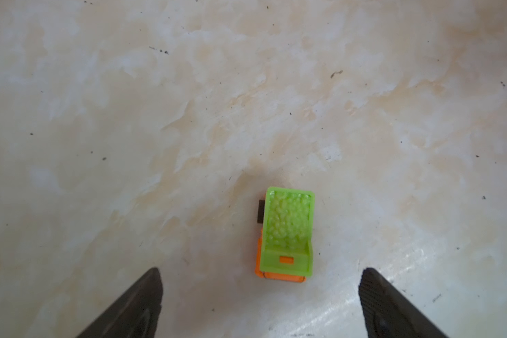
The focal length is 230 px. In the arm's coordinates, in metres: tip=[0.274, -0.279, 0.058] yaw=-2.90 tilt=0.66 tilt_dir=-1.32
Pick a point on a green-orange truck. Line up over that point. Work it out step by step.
Green-orange truck: at (285, 236)
Spot straight below the gripper: (260, 267)
Offset right in the image ≈ 0.014 m
Offset up in the image ≈ 0.013 m
Image right, in the arm's axes = (cos(yaw), sin(yaw)) = (cos(-2.90), sin(-2.90)) = (-0.971, -0.239)
Image up, in the arm's axes = (-sin(yaw), cos(yaw)) = (0.239, -0.971)
Move = offset right × image right + offset up × image up = 0.014 × (-0.971, -0.239) + 0.013 × (0.239, -0.971) = (-0.010, -0.016) m
Target = tip + move = (0.274, -0.279) + (-0.010, -0.016) = (0.264, -0.295) m
Length of the move = √((-0.010)² + (-0.016)²) = 0.019 m
Lined up already (within 0.02 m)? 0.019 < 0.02, so yes
